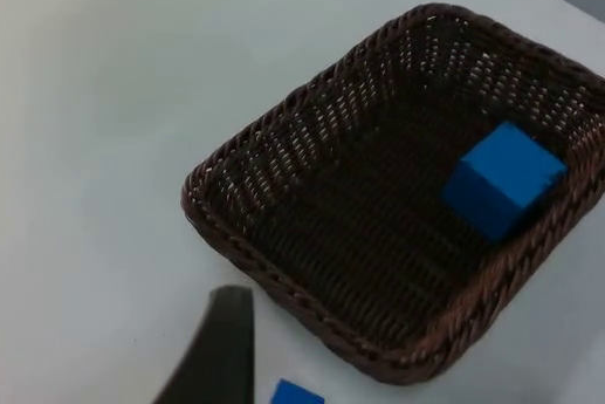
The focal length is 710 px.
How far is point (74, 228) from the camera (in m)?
0.51
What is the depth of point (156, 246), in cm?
49.7
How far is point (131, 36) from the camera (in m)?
0.64
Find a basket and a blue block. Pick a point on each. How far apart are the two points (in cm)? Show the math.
Basket: pixel (320, 199), depth ~ 51.3 cm
Blue block: pixel (507, 172), depth ~ 46.1 cm
Difference across the image ~ 11.5 cm
Depth difference = 51.3 - 46.1 = 5.2 cm
Total distance = sqrt(difference across the image**2 + depth difference**2) = sqrt(11.5**2 + 5.2**2) = 12.6 cm
